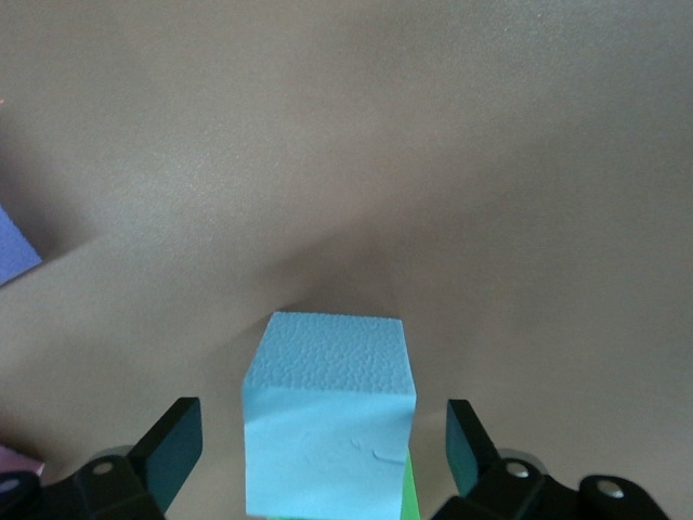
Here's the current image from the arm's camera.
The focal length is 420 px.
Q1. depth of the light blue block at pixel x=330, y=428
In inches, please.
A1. 5.8 inches

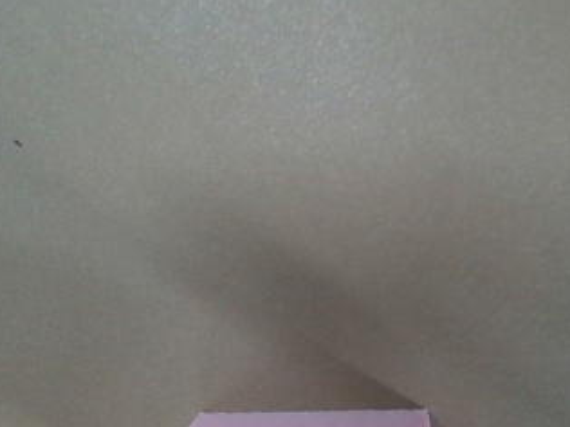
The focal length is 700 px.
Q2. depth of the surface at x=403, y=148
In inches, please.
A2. 6.6 inches

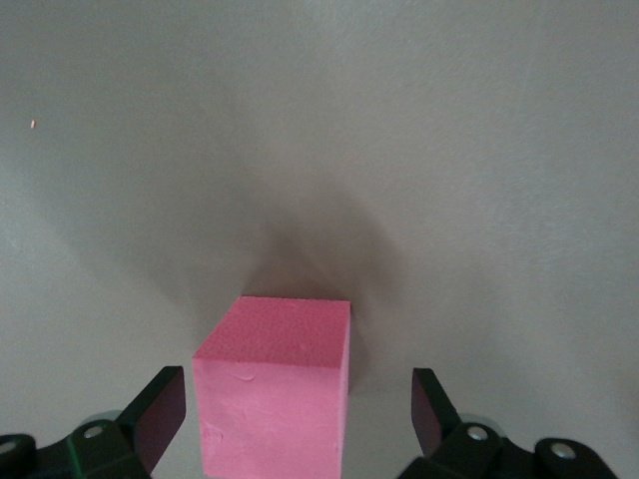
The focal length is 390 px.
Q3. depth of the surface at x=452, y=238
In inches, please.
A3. 7.2 inches

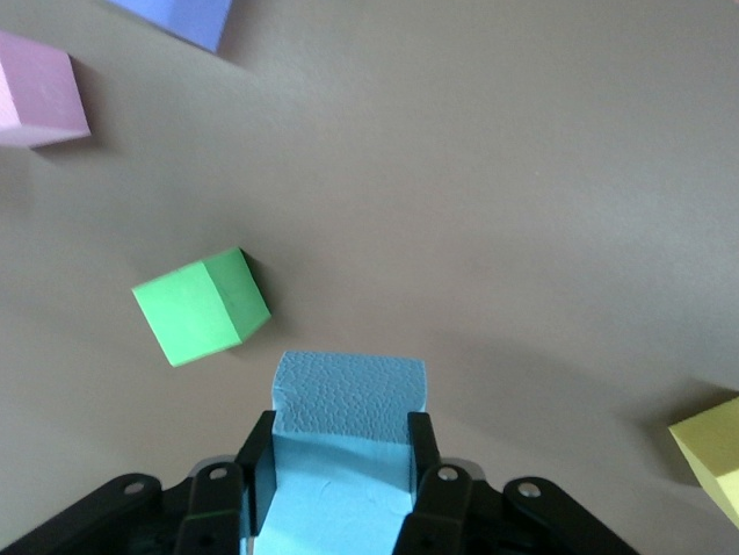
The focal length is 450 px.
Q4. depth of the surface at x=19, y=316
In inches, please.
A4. 16.0 inches

